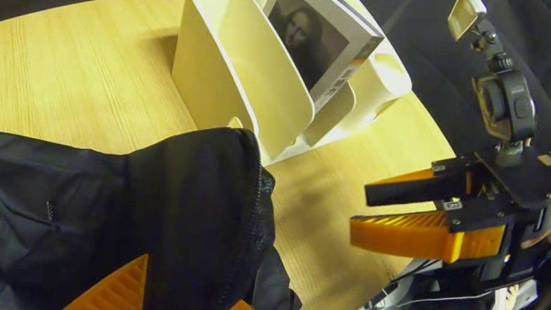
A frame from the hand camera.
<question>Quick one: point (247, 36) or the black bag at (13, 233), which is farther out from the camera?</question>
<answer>point (247, 36)</answer>
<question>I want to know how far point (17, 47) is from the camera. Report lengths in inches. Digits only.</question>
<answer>12.9</answer>
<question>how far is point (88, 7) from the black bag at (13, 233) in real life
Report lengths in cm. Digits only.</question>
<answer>51.5</answer>
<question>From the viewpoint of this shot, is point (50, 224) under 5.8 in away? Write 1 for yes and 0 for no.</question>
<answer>0</answer>
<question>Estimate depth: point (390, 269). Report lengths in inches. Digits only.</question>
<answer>19.2</answer>
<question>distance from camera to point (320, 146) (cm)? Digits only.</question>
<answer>51.4</answer>
